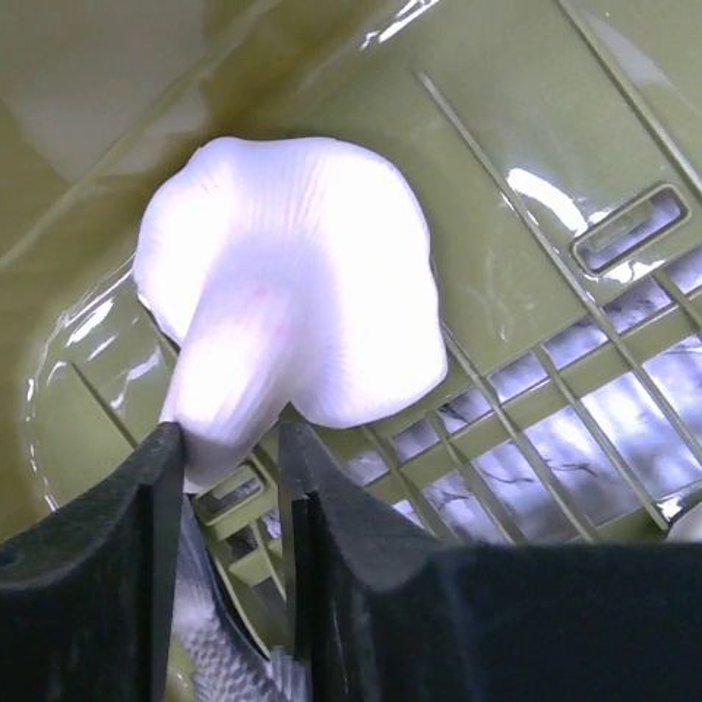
Question: The white mushroom @ (x=282, y=259) — how wide is it in reality, in m? Return JSON.
Answer: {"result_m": 0.068}

